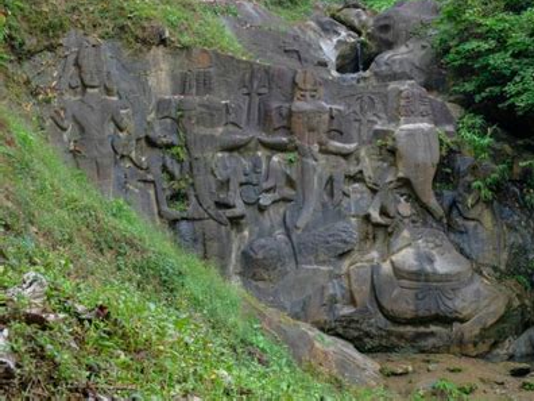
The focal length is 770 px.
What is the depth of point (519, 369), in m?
11.125
